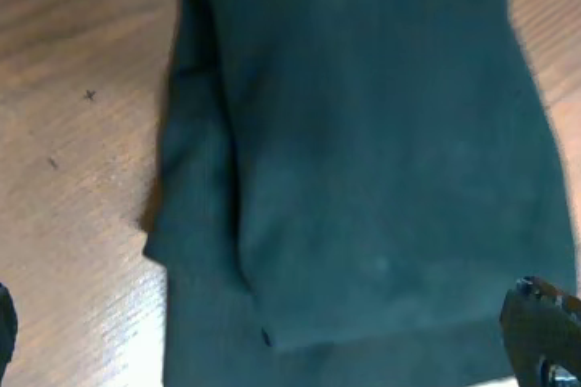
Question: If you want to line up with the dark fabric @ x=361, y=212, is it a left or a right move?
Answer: Right

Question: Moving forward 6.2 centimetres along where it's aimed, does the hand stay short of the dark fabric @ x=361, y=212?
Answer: Yes

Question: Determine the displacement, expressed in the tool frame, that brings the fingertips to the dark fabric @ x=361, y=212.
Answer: 4.8 centimetres right, 7.4 centimetres down, 13.2 centimetres forward

